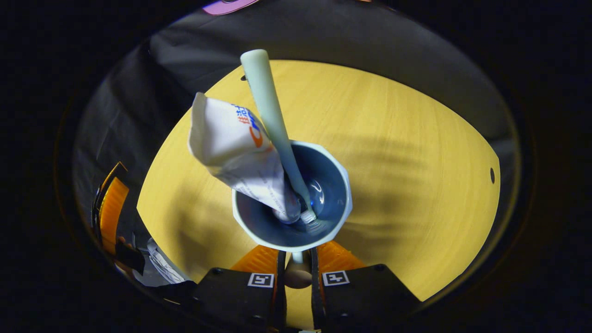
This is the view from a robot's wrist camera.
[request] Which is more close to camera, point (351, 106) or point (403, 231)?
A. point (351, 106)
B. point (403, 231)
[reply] B.
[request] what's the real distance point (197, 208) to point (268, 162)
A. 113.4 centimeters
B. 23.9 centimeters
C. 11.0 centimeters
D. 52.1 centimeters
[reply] B.
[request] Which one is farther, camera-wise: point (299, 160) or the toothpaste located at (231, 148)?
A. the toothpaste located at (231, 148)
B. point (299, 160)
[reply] B.
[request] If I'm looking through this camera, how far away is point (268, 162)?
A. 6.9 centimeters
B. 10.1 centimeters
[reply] A.
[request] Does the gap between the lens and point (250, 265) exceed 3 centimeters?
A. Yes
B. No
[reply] A.
